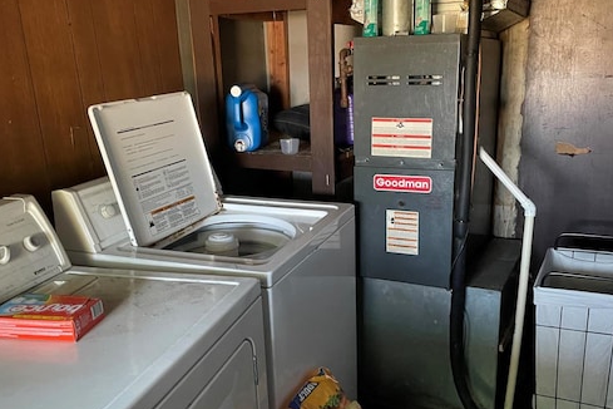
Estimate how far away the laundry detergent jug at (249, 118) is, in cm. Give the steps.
Endpoints: (246, 86), (246, 152)
Actual span ≈ 25.7 cm
Span in pixels = 152 - 86 = 66 px
Focal length ≈ 590 px
Distance = focal length * actual span / span in pixels = 590 * 25.7 / 66 = 229.7 cm
